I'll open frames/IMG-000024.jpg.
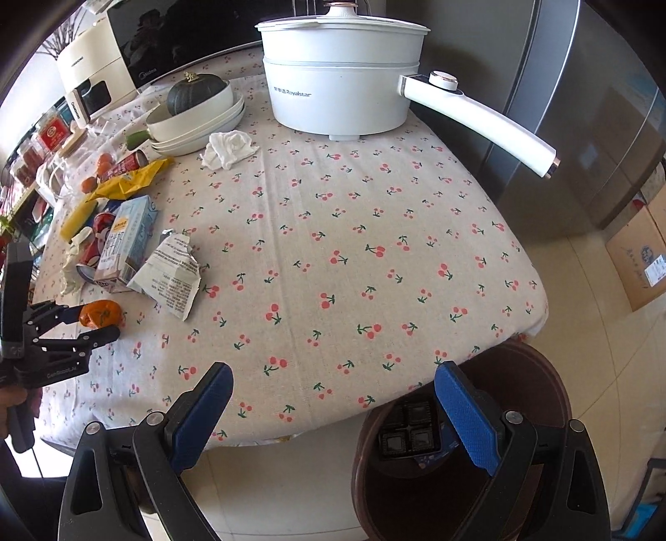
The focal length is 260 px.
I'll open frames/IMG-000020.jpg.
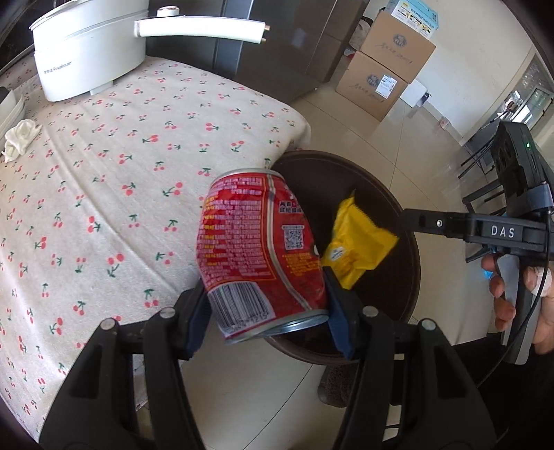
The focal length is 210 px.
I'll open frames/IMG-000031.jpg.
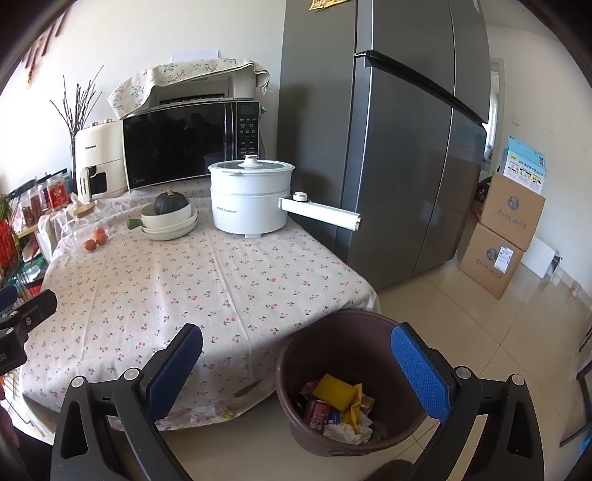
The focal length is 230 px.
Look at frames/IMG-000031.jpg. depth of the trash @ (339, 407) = 0.396 m
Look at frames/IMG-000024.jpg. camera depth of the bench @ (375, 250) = 0.227 m
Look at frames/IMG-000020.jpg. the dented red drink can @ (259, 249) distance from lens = 0.093 m
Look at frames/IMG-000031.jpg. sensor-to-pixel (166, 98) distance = 0.510 m
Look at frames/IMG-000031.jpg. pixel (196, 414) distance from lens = 0.324 m
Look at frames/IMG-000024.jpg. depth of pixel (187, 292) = 0.201 m
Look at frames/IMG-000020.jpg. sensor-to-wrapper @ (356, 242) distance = 0.232 m
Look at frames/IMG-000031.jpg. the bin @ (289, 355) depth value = 0.331 m
